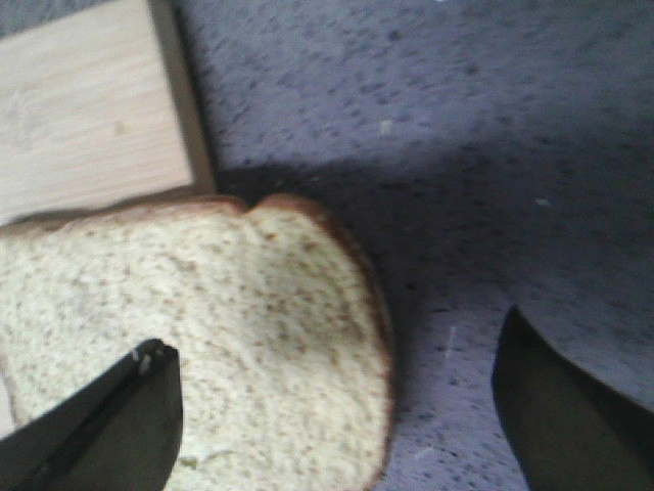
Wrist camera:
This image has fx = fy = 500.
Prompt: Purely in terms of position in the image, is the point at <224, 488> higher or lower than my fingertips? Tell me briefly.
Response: In the image, the point at <224, 488> appears lower than the fingertips.

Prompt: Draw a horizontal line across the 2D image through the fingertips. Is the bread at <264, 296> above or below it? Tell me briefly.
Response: In the 2D image, the bread at <264, 296> is above the fingertips.

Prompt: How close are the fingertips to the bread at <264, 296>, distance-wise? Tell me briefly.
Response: The straight-line distance between the gripper tips and the bread at <264, 296> is 4.8 centimeters.

